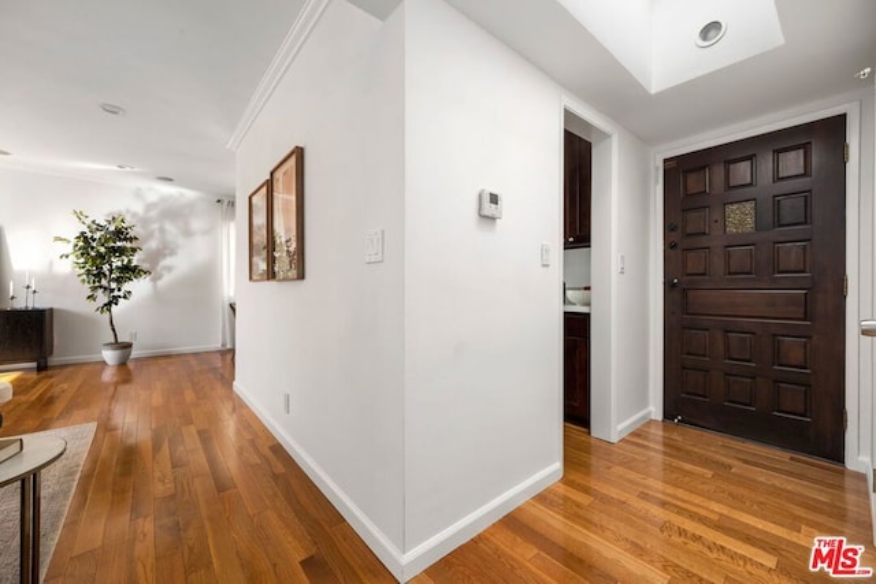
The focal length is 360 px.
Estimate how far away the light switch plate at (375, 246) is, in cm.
141.9
